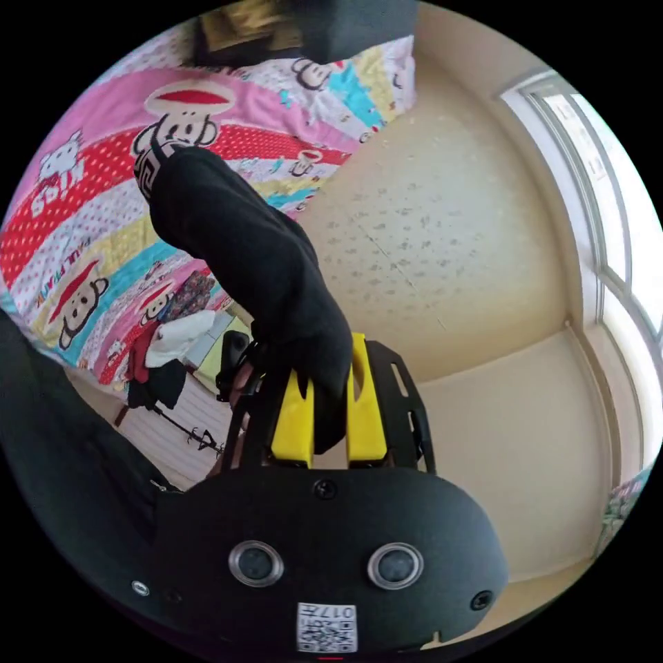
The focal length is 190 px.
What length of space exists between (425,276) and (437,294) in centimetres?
20.6

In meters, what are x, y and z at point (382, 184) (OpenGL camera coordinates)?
(0.336, 1.061, -1.076)

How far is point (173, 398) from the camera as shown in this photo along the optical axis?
2.737 ft

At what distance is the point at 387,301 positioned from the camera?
1728 mm

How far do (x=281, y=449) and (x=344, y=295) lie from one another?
1.823 m

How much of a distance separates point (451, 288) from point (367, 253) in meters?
0.771

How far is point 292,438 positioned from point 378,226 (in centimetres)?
155.5

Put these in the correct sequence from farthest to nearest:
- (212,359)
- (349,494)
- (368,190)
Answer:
(212,359) → (368,190) → (349,494)

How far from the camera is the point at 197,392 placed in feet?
7.485

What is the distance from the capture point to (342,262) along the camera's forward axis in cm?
159.5

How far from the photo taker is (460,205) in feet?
3.293

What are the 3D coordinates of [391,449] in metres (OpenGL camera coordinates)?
(0.020, -0.040, -0.062)

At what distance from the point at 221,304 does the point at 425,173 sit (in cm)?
180.2

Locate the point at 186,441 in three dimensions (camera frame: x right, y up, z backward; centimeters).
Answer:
(-196.2, -135.9, -192.2)

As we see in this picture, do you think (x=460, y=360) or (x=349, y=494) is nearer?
(x=349, y=494)

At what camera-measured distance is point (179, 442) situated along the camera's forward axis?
6.119 feet

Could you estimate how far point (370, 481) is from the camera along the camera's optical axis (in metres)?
0.048

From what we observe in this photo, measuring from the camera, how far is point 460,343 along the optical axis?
5.908 ft

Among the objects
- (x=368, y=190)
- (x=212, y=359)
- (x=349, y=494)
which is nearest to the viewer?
(x=349, y=494)

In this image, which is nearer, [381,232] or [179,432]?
[381,232]

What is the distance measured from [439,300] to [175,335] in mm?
1888

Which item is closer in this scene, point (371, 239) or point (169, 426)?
point (371, 239)

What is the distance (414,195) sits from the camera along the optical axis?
106.6 centimetres
